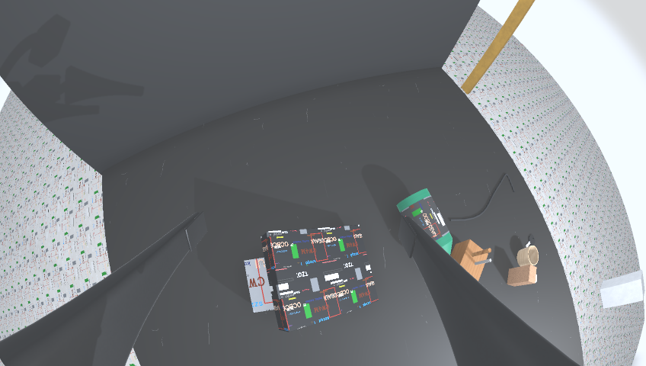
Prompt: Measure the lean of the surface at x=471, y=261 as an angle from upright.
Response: About 89 degrees.

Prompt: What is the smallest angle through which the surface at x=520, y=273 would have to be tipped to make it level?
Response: About 90 degrees.

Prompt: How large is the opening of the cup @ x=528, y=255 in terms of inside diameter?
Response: About 46 mm.

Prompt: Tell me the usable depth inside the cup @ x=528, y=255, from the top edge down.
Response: About 36 mm.

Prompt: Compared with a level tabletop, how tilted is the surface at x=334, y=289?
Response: About 28 degrees.

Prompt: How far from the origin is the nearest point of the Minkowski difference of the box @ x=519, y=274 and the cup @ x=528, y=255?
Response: About 19 mm.

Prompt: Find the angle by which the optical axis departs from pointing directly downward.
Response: About 25 degrees.

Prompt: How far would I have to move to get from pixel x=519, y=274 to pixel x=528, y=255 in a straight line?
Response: About 60 mm.

